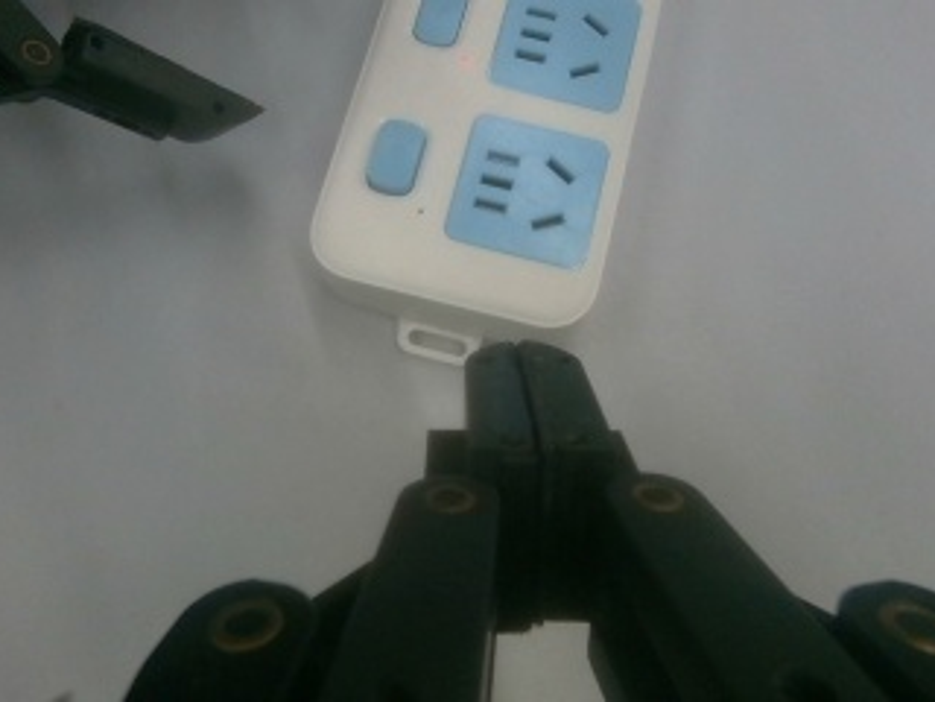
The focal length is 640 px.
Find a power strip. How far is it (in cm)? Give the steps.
Location: (477, 171)
Edge pixels: (342, 133), (619, 196)
Size in the image = √((619 - 342)² + (196 - 133)²) = 284 px
Real size ≈ 7.0 cm
Depth = focal length × real size / size in the image = 640 × 7.0 / 284 = 15.8 cm
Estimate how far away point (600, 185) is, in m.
0.155
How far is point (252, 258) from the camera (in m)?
0.181
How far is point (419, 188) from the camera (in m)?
0.154
